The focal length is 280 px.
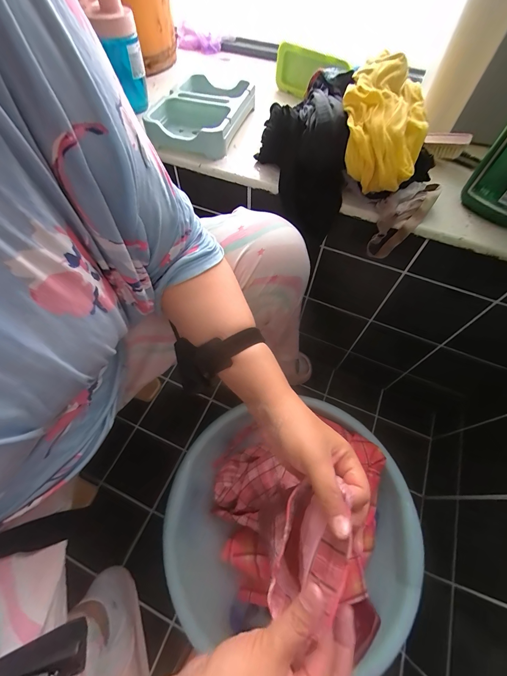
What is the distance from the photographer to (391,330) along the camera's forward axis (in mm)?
613

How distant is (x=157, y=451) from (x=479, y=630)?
0.68 metres

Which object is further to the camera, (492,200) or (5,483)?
(492,200)

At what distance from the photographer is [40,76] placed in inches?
5.34

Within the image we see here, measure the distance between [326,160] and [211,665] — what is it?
0.56m

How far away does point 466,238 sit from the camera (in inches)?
15.78

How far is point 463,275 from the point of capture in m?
0.44

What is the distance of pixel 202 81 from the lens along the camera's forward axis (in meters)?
0.54

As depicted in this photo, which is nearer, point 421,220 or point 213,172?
point 421,220

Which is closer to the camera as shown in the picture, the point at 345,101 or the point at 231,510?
the point at 345,101

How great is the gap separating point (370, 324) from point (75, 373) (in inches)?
22.97

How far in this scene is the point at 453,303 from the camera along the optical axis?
0.49 meters

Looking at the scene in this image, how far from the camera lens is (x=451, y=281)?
0.46m

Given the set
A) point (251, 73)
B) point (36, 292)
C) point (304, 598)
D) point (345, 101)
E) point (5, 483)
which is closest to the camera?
point (36, 292)

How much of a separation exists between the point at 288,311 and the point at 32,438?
34.4 cm

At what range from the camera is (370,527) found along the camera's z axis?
0.51 m

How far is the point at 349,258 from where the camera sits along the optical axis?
0.50 metres

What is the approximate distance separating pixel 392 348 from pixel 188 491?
54.6 centimetres

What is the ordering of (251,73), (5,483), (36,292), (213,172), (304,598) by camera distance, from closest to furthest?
(36,292)
(5,483)
(304,598)
(213,172)
(251,73)

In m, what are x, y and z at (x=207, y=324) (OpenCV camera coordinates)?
(-0.051, -0.015, 0.309)

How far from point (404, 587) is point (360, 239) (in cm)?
58.5

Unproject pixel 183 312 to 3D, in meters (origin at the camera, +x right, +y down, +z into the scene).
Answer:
(-0.078, -0.029, 0.312)

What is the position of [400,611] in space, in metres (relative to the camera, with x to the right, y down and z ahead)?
(0.238, 0.444, 0.450)
